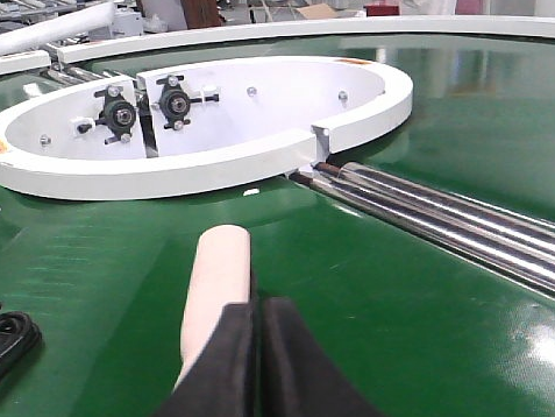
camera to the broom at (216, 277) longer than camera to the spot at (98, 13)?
no

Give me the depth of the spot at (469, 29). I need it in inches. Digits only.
55.7

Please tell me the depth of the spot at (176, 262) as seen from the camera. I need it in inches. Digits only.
19.5

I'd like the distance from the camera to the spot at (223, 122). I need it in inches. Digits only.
45.0

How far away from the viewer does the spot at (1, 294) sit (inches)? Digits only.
18.6

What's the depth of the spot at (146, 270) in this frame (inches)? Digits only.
19.2

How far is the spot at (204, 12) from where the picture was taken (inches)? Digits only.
78.2

